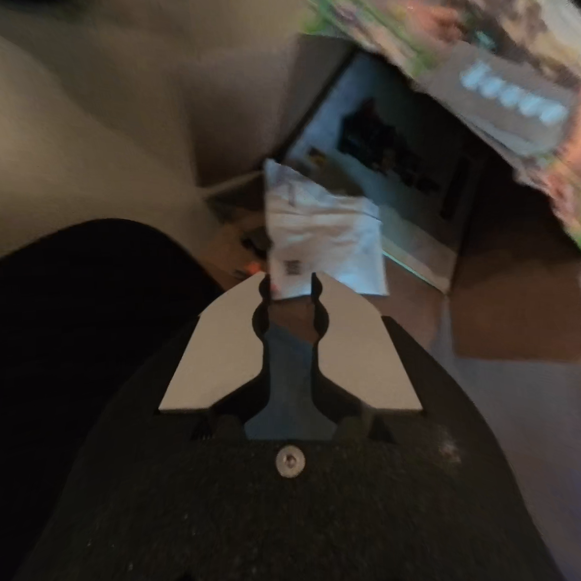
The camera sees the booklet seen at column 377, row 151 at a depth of 22.7cm.
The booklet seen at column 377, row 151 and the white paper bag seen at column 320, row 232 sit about 11.8cm from each other.
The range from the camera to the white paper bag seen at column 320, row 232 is 17.6cm.
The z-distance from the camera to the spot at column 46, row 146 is 15.2cm.
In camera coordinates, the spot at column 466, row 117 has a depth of 12.2cm.
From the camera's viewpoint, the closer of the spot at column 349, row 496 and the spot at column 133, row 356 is the spot at column 349, row 496.
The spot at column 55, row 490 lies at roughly 10.5cm from the camera.
